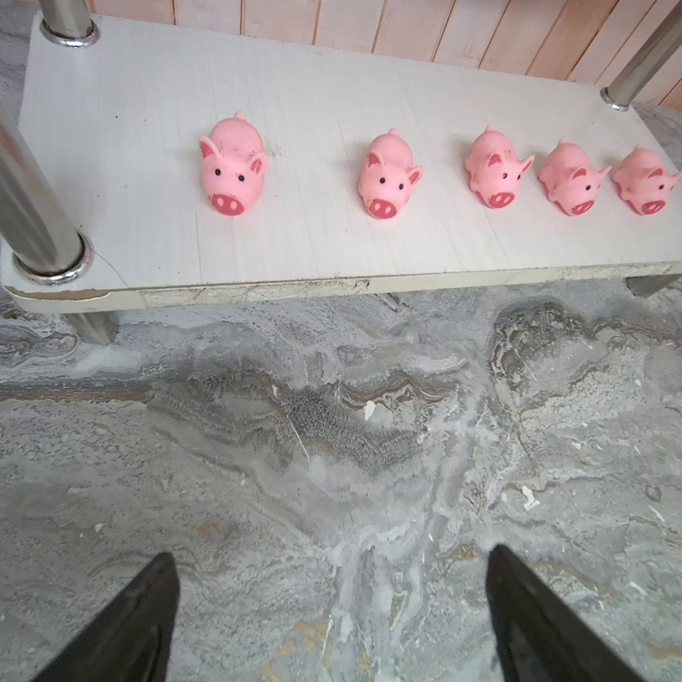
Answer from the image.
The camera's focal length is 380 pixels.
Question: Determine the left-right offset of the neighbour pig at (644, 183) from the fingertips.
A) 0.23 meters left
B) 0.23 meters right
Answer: B)

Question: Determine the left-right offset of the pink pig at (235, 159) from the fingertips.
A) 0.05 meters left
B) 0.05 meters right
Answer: A)

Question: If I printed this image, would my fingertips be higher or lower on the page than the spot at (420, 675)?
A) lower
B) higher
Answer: B)

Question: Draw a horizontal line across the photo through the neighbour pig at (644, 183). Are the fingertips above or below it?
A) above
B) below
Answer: B)

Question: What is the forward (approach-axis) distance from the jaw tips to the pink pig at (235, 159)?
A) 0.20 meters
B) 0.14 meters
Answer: B)

